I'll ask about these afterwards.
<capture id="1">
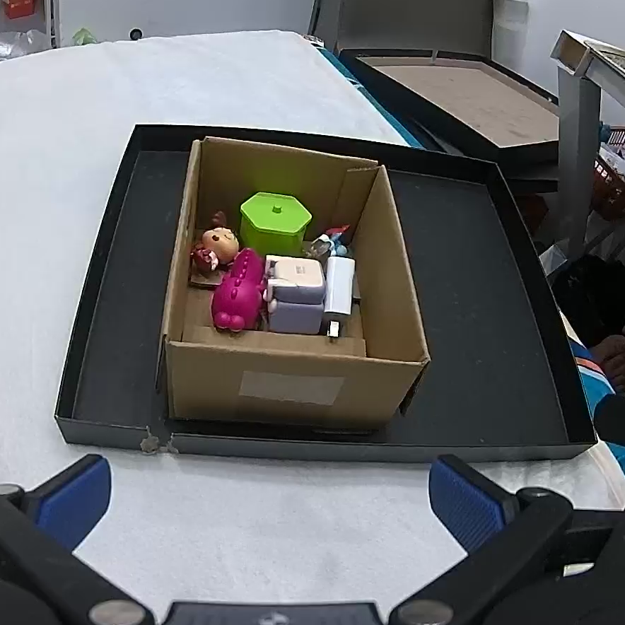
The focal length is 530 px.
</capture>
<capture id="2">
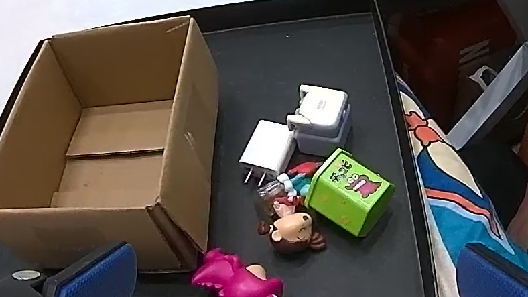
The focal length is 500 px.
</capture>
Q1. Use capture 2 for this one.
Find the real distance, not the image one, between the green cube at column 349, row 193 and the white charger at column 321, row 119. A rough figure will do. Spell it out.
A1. Seven centimetres

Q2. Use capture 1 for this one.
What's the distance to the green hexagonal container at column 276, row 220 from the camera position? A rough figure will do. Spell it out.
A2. Forty centimetres

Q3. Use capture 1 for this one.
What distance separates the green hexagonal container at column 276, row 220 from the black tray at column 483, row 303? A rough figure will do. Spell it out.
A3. Twenty-one centimetres

